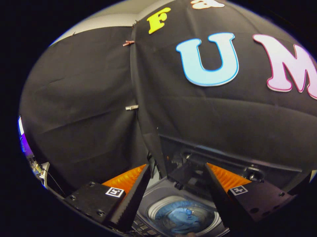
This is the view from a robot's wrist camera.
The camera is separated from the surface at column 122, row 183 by 9cm.
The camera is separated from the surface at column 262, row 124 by 28cm.
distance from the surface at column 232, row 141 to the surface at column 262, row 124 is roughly 18cm
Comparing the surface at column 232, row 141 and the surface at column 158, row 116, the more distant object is the surface at column 158, row 116.
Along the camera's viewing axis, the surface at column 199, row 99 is 49cm out.
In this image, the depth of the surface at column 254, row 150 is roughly 32cm.
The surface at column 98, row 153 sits 75cm from the camera.
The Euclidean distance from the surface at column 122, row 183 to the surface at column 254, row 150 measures 53cm.
